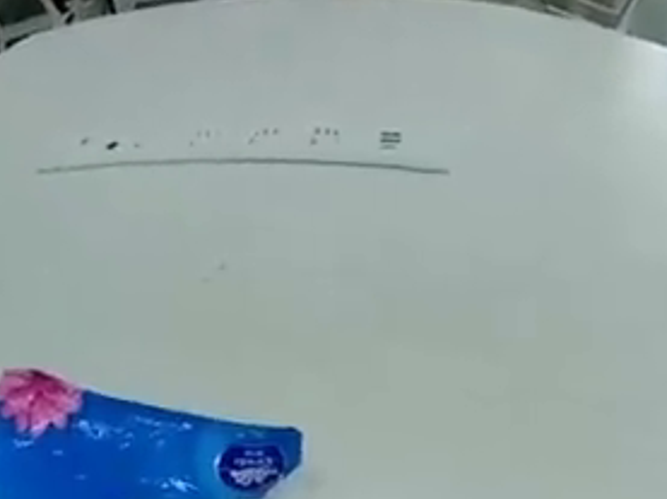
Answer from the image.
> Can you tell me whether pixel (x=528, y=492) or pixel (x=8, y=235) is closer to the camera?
pixel (x=528, y=492)
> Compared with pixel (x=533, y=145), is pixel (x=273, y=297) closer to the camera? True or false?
true
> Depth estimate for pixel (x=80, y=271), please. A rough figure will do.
about 24 cm
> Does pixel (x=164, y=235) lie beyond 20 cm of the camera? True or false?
true
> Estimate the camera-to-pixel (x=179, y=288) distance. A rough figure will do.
about 23 cm
